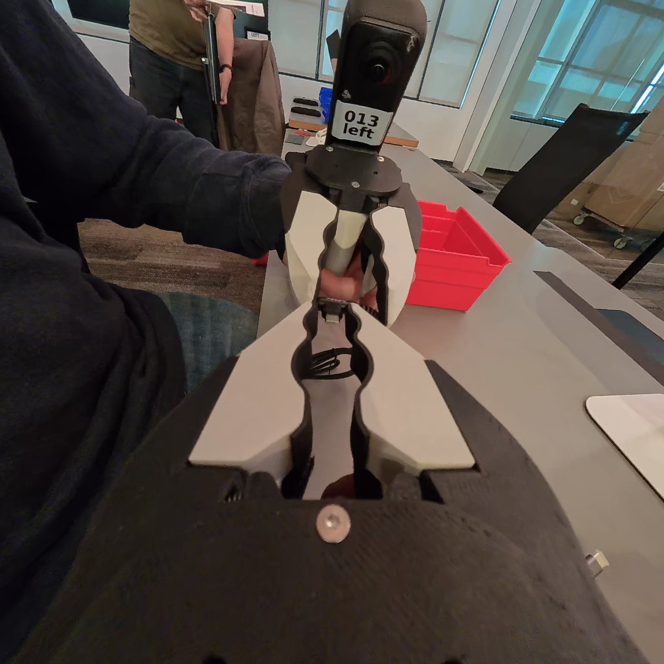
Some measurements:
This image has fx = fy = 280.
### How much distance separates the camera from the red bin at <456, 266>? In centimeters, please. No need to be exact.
about 39 centimeters

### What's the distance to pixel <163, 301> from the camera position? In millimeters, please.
about 366 millimeters

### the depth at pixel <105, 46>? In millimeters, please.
about 3109 millimeters

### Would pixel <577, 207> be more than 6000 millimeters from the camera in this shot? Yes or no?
no

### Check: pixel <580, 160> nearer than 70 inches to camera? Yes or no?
yes

